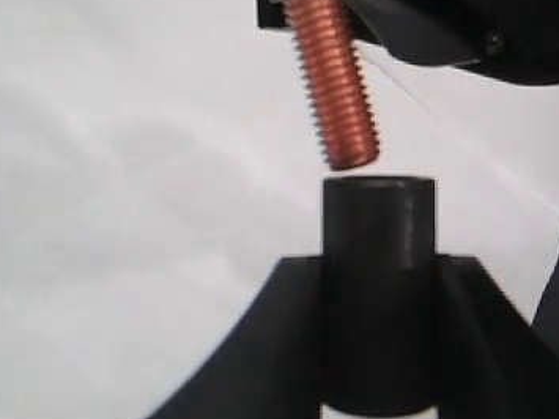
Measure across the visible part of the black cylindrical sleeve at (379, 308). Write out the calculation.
Physical size ≈ 3.2 cm
Edge pixels: (379, 177), (379, 416)
Size in pixels = 416 - 177 = 239 px
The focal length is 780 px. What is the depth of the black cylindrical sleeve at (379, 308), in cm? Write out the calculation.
Distance from the camera = focal length * physical size / size in pixels = 780 * 3.2 / 239 = 10.4 cm
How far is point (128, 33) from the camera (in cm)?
60.8
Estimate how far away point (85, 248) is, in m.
0.441
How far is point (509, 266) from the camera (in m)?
0.644
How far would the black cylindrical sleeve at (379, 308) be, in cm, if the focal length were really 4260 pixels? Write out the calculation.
Distance from the camera = focal length * physical size / size in pixels = 4260 * 3.2 / 239 = 57.0 cm
